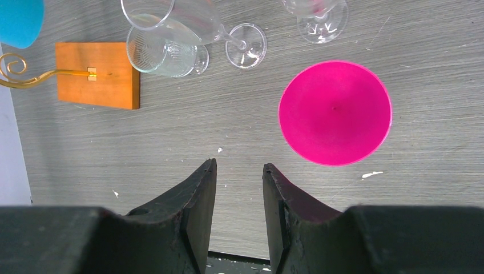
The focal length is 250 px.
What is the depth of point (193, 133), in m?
0.44
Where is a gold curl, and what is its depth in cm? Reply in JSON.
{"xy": [14, 83], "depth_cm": 36.9}
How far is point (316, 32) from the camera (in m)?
0.34
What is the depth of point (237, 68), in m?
0.39
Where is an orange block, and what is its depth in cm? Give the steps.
Position in the image: (111, 91)
Edge pixels: (97, 43), (97, 105)
Apparent span = 105 - 43 = 62 px
True span ≈ 11.8 cm
Distance from the camera = focal length × true span / apparent span = 250 × 11.8 / 62 = 47.6 cm
